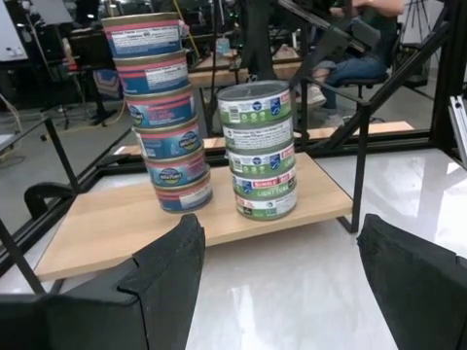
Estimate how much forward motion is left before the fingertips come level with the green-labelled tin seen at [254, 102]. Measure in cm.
~24 cm
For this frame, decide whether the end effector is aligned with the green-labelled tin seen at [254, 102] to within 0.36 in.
No
